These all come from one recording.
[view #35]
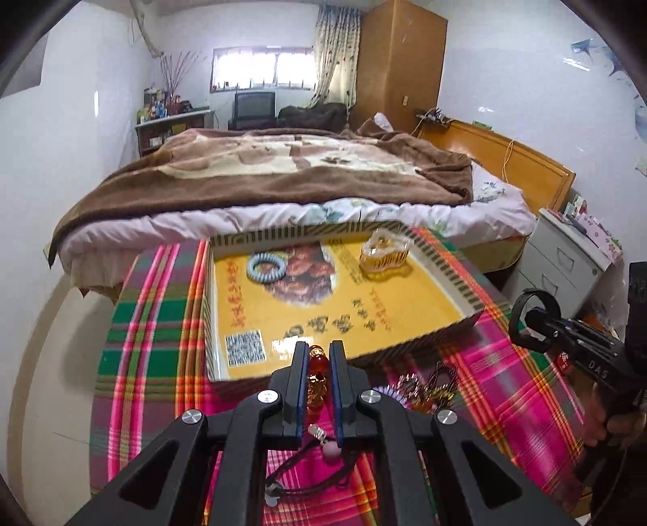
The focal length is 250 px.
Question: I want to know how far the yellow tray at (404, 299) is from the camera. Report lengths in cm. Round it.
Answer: 31 centimetres

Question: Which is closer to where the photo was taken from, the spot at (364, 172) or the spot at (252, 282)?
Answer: The spot at (252, 282)

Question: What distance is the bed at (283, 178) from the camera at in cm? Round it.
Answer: 74 centimetres

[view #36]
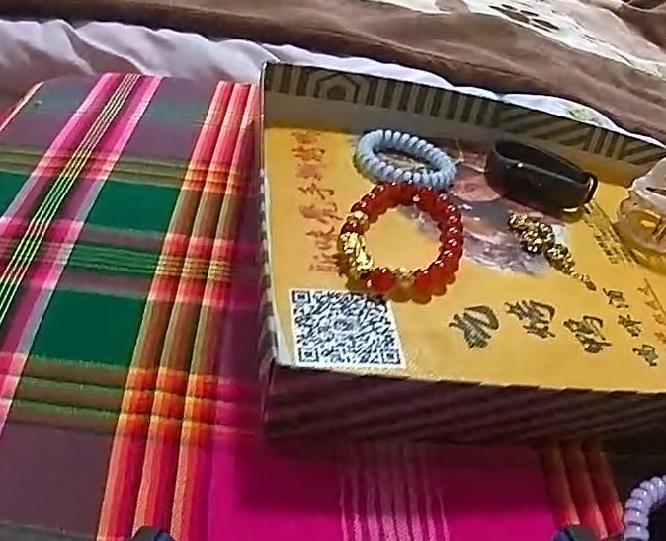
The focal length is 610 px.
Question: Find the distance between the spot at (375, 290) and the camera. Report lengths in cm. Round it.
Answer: 24 centimetres

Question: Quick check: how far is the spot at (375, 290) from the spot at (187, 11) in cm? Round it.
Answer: 47 centimetres

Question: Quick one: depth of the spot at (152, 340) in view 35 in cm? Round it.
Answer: 23 centimetres

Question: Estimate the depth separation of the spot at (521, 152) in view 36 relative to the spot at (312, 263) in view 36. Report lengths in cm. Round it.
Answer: 11 centimetres

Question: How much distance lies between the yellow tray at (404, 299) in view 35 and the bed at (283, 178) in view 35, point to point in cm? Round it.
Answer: 61 centimetres

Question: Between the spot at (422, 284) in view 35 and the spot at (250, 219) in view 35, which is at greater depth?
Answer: The spot at (250, 219) in view 35

